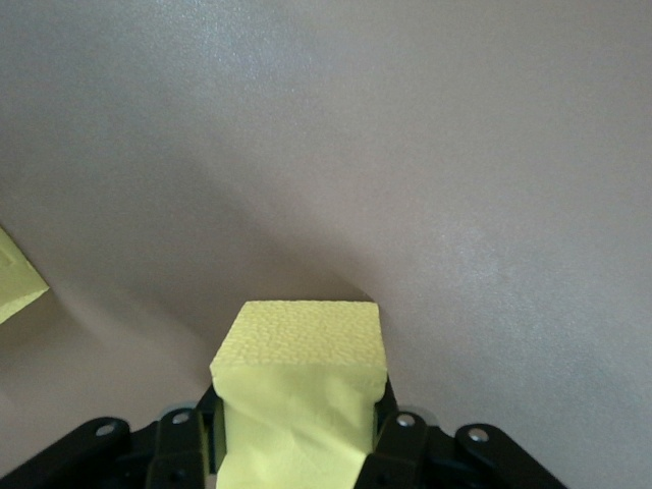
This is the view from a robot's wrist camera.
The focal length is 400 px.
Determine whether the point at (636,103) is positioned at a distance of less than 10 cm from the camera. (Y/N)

N

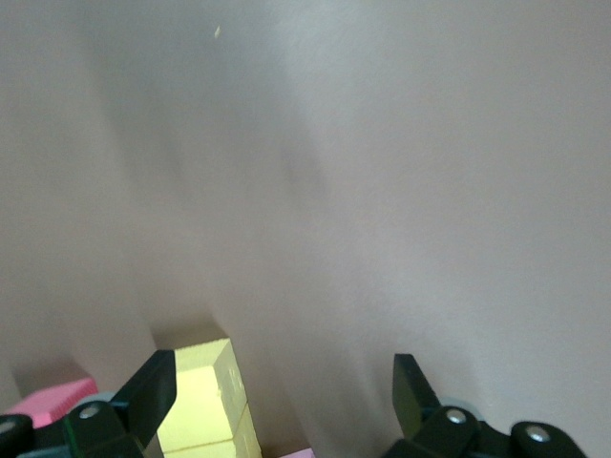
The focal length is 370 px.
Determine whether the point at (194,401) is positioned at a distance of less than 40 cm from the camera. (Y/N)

Y

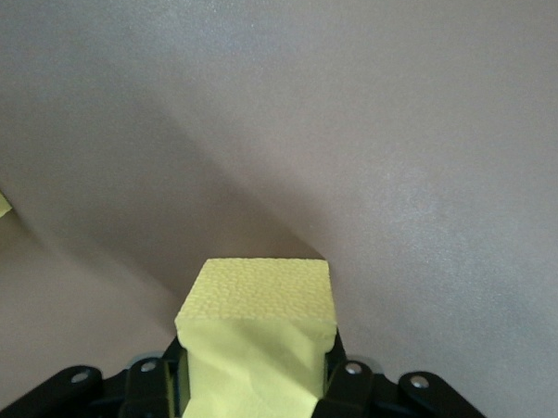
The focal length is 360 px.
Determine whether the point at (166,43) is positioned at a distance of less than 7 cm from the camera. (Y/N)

N

